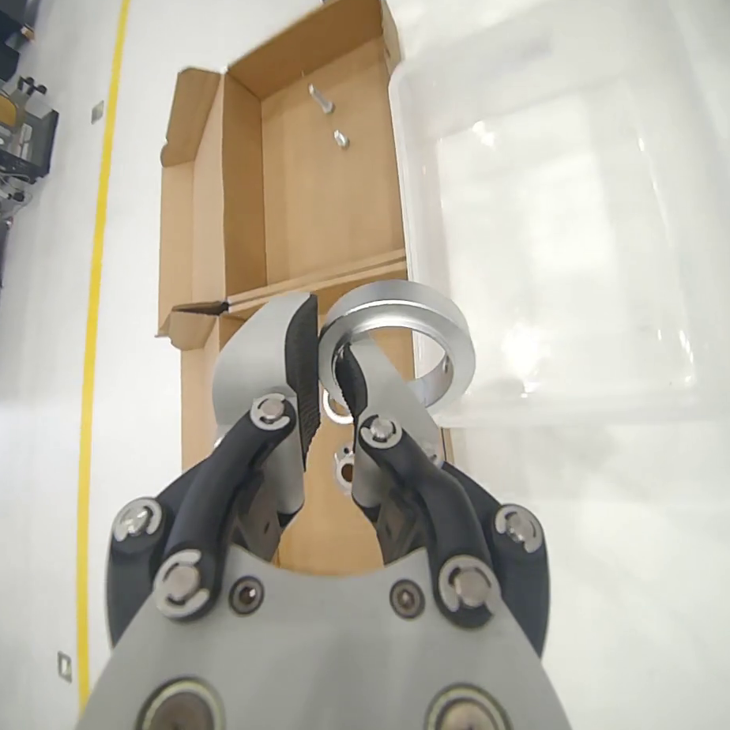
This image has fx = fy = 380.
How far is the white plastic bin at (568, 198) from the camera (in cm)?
29.1
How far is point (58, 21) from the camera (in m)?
2.808
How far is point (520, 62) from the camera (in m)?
0.304
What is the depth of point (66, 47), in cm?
261.3
